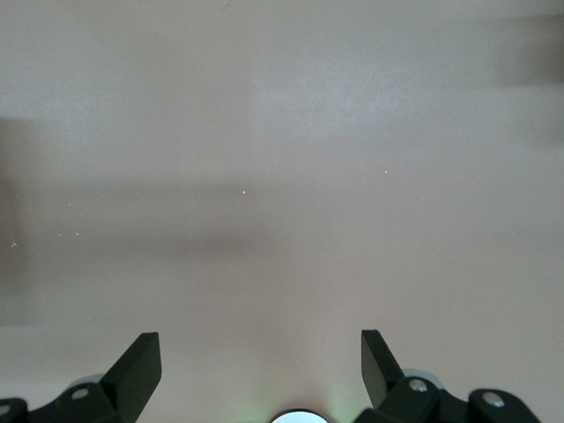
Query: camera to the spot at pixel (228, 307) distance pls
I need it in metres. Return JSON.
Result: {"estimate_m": 0.644}
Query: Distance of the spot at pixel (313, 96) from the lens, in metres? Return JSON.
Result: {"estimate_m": 0.555}
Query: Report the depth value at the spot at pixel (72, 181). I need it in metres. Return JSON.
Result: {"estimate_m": 0.594}
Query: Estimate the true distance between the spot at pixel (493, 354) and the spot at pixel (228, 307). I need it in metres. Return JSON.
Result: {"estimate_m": 0.521}
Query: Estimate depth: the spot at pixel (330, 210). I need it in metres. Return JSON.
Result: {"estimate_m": 0.597}
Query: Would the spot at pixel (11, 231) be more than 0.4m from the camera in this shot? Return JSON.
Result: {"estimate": true}
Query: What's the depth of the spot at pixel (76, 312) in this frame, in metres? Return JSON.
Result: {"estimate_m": 0.653}
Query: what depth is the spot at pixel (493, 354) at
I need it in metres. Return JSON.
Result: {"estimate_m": 0.655}
